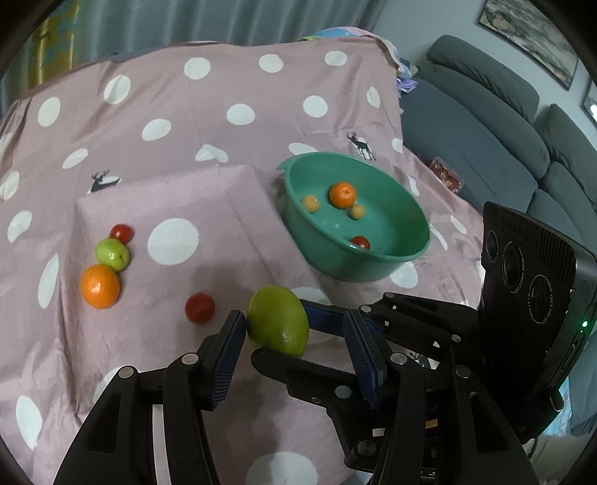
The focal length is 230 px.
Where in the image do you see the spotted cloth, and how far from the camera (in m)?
[209,157], 0.332 m

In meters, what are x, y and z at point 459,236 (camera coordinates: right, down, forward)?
(0.428, -0.049, 0.492)

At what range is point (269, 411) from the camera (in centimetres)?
16.5

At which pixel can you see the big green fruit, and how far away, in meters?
(278, 321), 0.112 meters

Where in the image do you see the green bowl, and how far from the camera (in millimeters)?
[358, 271], 243 millimeters

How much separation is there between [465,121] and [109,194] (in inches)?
40.83

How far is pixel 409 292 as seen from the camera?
0.302 meters

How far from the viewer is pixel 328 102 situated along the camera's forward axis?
524mm

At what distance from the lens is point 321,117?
529 millimetres

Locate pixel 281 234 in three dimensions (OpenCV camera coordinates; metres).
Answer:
(-0.017, -0.024, 0.263)

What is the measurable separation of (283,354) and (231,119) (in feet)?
1.728

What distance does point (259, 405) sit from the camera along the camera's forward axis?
16.7 centimetres

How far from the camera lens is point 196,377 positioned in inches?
2.74

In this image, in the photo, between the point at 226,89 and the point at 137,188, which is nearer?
the point at 137,188

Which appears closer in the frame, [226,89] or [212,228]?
[212,228]

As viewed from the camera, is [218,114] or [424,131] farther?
[424,131]

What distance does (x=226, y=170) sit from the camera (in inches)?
12.36

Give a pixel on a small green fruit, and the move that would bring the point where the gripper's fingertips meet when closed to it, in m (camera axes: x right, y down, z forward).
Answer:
[112, 254], offset (-0.200, -0.035, 0.060)

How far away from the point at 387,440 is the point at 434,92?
1.037m

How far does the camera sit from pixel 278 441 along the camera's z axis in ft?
0.499

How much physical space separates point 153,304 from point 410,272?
0.350 metres
